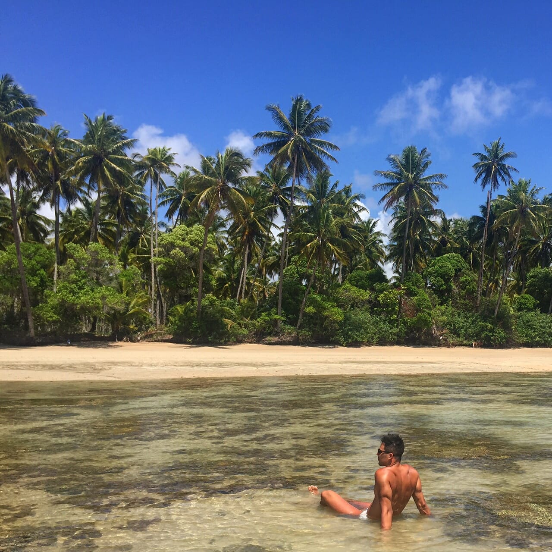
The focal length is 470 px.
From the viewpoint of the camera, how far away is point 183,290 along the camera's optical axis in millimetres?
36062

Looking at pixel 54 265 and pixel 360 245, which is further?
pixel 360 245

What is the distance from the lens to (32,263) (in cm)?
2642

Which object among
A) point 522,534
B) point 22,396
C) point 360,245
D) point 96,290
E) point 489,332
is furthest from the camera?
point 360,245

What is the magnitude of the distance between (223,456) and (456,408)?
7.63 metres

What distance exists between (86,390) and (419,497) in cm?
1236

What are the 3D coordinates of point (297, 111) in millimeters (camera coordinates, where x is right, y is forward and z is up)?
(1534, 33344, 11616)

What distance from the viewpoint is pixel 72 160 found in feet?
113

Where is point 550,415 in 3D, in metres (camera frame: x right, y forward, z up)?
(6.82, 11.79, -3.47)

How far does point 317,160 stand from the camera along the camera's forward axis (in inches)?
1312

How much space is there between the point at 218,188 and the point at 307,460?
2396 centimetres

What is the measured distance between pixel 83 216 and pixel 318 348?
81.8ft

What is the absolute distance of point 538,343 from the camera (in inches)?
1410

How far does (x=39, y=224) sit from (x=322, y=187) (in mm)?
24480

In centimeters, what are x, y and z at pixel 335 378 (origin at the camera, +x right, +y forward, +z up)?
(246, 1961, -424)

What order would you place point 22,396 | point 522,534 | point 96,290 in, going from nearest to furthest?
1. point 522,534
2. point 22,396
3. point 96,290

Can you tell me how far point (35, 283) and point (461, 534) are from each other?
86.4ft

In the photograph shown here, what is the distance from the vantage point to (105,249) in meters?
28.4

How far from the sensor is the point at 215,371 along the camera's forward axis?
20.4m

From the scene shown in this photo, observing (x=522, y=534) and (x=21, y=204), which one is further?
(x=21, y=204)

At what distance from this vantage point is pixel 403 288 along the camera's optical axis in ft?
114

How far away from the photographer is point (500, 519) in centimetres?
530
